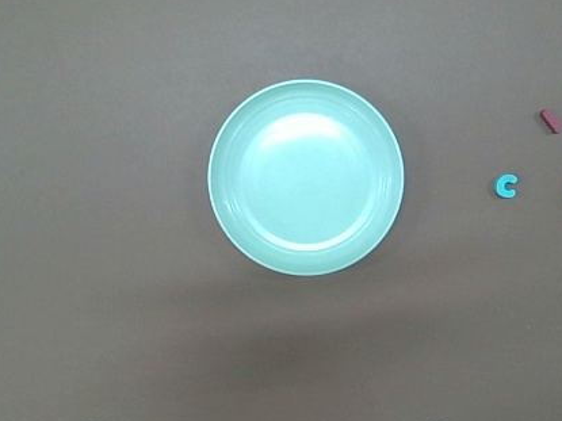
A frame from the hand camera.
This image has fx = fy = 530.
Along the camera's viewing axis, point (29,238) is 578mm out.
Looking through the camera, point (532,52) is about 534mm away.
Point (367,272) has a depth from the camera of 566mm.
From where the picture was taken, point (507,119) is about 542mm away.
